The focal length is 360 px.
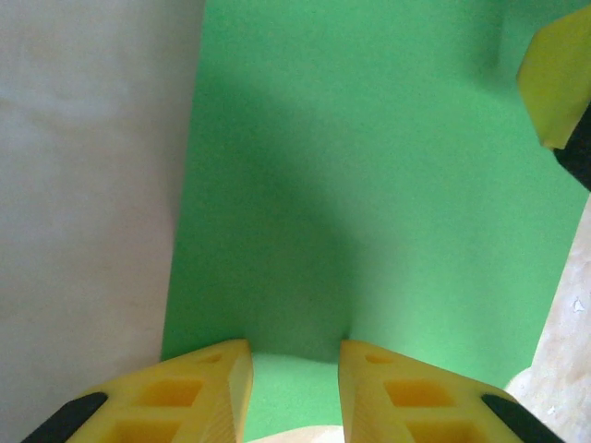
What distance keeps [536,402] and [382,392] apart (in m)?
0.200

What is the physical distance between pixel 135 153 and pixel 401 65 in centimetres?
7.0

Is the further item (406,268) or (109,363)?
(406,268)

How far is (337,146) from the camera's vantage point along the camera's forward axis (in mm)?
91

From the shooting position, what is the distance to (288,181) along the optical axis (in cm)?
8.7

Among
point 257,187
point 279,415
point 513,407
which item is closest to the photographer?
point 513,407

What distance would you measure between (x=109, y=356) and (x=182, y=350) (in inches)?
0.61

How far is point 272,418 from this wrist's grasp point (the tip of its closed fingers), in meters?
0.025

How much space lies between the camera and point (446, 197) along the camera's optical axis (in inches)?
4.59

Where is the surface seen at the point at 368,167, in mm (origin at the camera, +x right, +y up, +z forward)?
(21, 15, 98)

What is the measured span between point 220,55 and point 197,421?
6.6 cm

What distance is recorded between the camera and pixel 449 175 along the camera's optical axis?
0.114 m

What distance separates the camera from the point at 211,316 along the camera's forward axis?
3.39 inches

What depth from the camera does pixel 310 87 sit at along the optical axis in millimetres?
83

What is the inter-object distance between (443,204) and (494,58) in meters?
0.047

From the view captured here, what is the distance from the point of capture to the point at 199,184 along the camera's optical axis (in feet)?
0.250

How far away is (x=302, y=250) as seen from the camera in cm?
9.4

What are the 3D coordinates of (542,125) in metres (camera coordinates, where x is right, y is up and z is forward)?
(0.061, 0.024, 0.087)

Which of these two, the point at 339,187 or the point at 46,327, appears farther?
the point at 339,187

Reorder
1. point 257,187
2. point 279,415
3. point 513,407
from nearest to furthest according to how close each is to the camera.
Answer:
1. point 513,407
2. point 257,187
3. point 279,415

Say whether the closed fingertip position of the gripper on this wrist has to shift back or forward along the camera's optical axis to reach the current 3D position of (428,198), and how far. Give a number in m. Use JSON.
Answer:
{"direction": "forward", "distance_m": 0.019}

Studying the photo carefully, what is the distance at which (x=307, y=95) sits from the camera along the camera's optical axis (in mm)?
83

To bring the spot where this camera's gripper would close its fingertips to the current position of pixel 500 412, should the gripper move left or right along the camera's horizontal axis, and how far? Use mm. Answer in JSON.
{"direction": "right", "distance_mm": 34}

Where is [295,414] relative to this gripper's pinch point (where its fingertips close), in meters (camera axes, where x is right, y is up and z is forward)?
(0.001, -0.023, 0.015)

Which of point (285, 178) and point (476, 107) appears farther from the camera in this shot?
point (476, 107)

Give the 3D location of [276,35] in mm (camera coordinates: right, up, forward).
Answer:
(-3, 40, 76)

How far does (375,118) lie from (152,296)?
6.9 cm
